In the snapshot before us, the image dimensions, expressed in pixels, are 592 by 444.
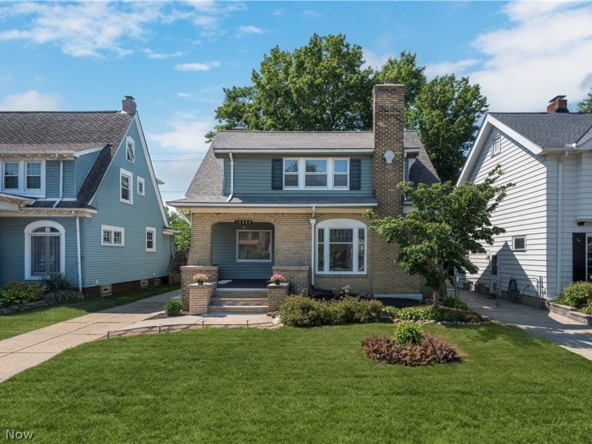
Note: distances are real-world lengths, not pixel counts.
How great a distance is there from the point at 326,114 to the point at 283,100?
3.67 meters

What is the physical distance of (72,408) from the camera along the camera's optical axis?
526cm

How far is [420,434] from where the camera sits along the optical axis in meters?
4.61

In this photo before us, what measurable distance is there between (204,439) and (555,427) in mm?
4504

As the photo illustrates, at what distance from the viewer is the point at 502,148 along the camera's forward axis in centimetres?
1609

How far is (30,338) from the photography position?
29.9ft

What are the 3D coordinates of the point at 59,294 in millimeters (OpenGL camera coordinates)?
(-8969, -2753, -14252)

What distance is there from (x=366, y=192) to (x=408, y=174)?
8.58 feet

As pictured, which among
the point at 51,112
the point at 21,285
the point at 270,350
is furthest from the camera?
the point at 51,112

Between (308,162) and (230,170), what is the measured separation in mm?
2996

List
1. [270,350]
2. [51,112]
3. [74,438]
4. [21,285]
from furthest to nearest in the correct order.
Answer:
[51,112] > [21,285] > [270,350] > [74,438]

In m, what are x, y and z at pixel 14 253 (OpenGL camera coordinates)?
(-11.44, -1.27, -15.29)

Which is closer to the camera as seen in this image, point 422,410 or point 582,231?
point 422,410

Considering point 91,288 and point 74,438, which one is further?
point 91,288

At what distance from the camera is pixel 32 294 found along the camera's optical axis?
44.3 ft

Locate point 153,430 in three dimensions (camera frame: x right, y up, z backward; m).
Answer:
(-1.79, -2.62, -4.68)

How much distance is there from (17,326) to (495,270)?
18.1 meters

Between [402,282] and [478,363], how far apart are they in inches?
234

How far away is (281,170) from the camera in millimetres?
13945

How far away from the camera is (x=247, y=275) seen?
1590cm

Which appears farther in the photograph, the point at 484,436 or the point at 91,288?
the point at 91,288

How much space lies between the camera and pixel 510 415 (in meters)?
5.04

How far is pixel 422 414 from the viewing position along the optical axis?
5079 mm
